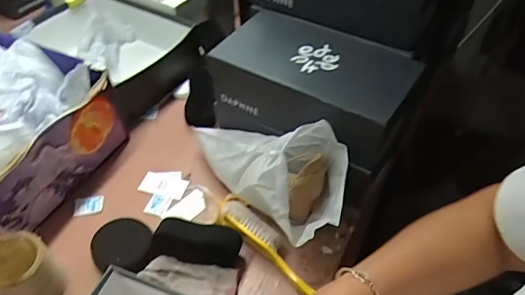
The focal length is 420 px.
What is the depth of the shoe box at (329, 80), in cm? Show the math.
Edge pixels: (206, 56), (398, 113)
Physical size: about 32.3 cm
Apparent size = sqrt((398 - 206)^2 + (113 - 56)^2) = 200 px
Distance = focal length * physical size / apparent size = 420 * 32.3 / 200 = 67.8 cm
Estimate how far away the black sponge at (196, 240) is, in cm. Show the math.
Edge pixels: (152, 235), (241, 248)
Physical size: about 13.4 cm
Apparent size = sqrt((241 - 152)^2 + (248 - 235)^2) = 90 px
Distance = focal length * physical size / apparent size = 420 * 13.4 / 90 = 62.5 cm
